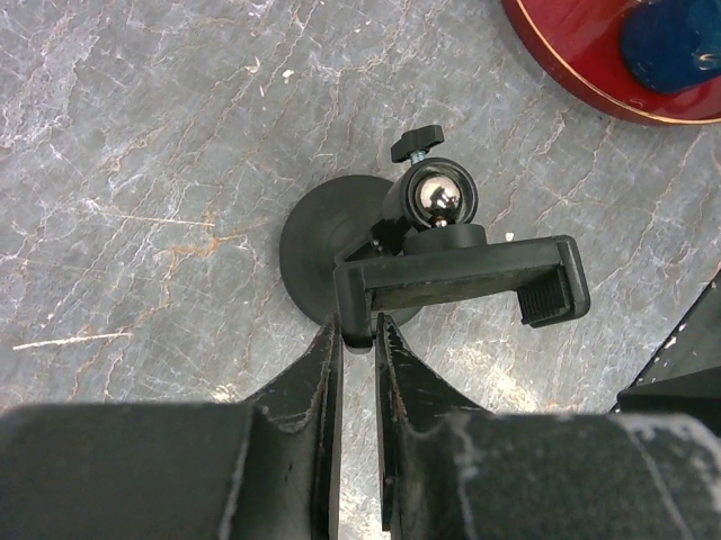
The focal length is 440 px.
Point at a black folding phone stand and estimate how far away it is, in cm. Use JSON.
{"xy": [372, 244], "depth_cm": 16.7}
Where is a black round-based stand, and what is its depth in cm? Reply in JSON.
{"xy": [339, 210], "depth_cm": 30.0}
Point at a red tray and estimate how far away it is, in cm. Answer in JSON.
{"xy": [571, 36], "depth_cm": 35.6}
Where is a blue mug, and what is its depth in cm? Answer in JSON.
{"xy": [669, 36], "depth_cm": 31.8}
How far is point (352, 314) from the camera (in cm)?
12.2
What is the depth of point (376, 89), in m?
0.328
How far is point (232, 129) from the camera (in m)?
0.308
